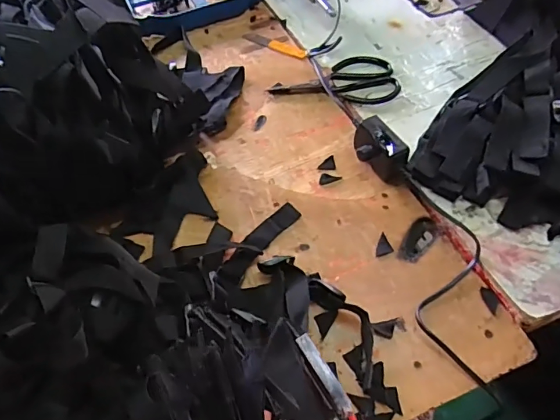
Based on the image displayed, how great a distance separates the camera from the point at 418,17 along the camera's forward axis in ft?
2.441

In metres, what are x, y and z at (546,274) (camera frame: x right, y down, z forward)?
(0.274, 0.067, 0.497)

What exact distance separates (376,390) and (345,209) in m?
0.209

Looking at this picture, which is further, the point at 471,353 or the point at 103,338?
the point at 471,353

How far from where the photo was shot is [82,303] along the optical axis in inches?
15.84

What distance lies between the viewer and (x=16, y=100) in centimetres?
38.2

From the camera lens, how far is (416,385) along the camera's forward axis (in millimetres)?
448

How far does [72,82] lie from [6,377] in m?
0.265

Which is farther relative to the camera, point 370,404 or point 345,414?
point 370,404

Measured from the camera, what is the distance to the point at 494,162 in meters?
0.536

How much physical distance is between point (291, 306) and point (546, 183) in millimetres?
309

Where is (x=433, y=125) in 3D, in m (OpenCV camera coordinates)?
(0.187, -0.103, 0.591)

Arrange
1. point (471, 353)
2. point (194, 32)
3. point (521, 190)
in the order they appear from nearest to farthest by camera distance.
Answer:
point (471, 353) < point (521, 190) < point (194, 32)

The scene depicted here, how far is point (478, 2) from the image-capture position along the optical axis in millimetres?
752

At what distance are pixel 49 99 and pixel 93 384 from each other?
26.3cm

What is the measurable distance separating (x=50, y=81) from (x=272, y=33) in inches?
16.22

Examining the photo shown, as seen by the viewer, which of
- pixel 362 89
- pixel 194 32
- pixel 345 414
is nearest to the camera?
pixel 345 414

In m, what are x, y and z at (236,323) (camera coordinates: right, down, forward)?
(-0.043, 0.114, 0.455)

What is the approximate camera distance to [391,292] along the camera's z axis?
50.3 centimetres

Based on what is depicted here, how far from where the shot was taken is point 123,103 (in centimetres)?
49.4

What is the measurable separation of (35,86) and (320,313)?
0.351m

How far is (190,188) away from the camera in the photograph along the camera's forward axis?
0.560 meters

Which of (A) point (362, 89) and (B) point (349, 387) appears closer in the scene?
(B) point (349, 387)
